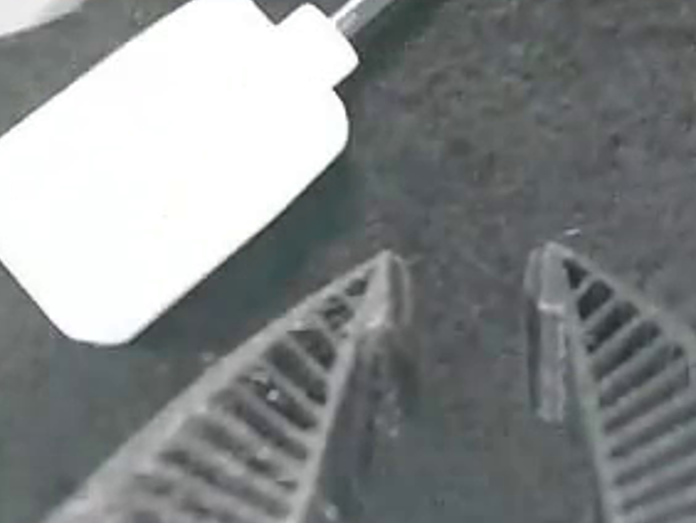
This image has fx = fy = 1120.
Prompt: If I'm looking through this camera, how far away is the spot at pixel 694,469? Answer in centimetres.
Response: 9.7

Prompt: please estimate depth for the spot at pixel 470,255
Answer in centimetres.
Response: 17.0

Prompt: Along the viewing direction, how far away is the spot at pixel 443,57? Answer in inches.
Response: 6.9

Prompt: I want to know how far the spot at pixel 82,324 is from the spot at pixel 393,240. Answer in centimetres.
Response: 4.5

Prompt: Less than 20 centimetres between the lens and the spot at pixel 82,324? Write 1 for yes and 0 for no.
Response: 1

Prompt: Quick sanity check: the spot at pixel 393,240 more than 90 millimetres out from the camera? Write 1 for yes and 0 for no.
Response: 1

